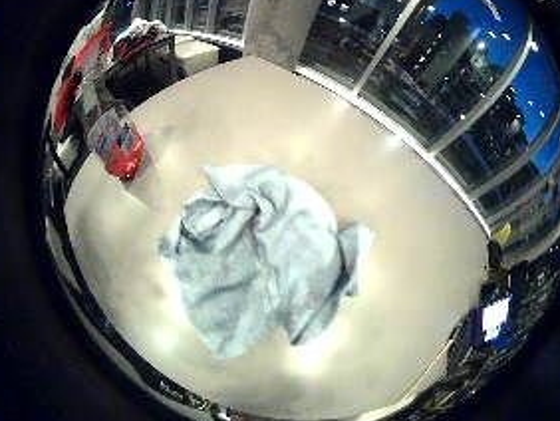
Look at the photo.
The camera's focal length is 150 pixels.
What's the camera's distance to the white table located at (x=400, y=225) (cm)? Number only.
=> 31.2
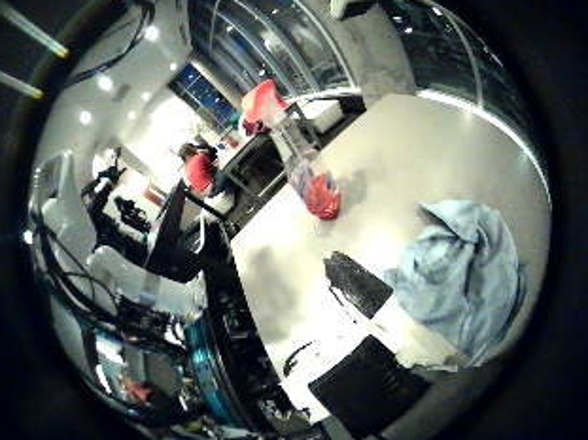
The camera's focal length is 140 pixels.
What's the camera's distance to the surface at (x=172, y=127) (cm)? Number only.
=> 373.3
